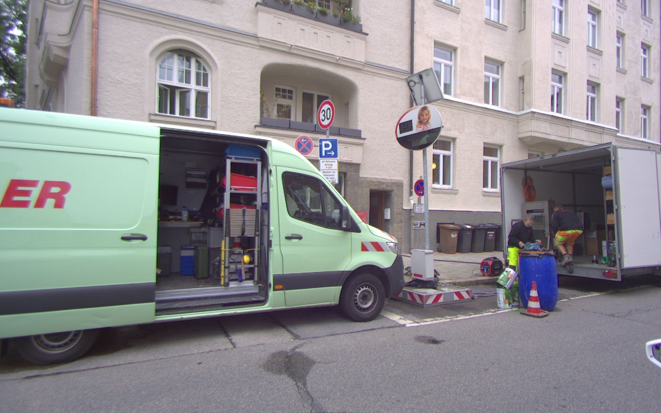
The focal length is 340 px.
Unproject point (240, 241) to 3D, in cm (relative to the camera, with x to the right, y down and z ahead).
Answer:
(-143, 54, 537)

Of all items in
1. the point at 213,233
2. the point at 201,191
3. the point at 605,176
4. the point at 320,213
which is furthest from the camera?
the point at 605,176

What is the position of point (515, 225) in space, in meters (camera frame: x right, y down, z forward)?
(4.10, 0.41, 7.53)

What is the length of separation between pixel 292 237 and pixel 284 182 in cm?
73

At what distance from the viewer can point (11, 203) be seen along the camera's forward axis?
3301 mm

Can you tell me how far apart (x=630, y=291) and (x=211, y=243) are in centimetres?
812

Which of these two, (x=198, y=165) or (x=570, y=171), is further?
(x=570, y=171)

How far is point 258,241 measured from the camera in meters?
5.41

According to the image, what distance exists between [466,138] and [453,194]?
2.38 metres

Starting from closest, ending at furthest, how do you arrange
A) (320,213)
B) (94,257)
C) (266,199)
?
1. (94,257)
2. (266,199)
3. (320,213)

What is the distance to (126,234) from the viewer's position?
365 centimetres

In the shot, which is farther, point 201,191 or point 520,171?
point 520,171

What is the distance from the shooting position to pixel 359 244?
500cm

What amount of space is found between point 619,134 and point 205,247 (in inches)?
913

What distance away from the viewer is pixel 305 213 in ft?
15.4

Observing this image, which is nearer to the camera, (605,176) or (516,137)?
(605,176)

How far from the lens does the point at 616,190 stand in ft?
21.4

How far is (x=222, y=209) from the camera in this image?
453 centimetres

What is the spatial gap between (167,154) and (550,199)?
8502mm

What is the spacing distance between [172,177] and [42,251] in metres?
2.39

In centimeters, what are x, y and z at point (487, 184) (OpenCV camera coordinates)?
(689, -91, 1490)

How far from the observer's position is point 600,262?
22.8 ft

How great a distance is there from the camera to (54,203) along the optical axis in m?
3.45
